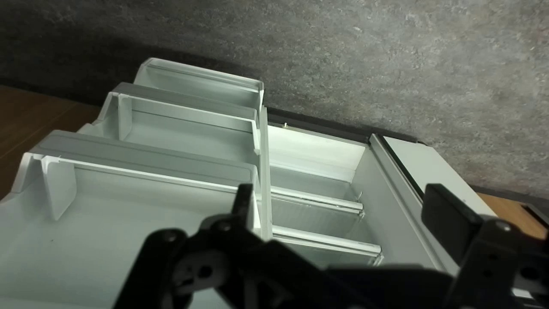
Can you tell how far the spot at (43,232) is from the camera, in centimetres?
56.1 cm

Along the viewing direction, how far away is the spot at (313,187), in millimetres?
1408 mm

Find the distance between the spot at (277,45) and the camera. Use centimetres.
132.3 cm

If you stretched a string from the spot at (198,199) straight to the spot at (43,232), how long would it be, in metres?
0.278 m

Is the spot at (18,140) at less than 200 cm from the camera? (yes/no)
Yes

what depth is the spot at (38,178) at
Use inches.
21.5 in

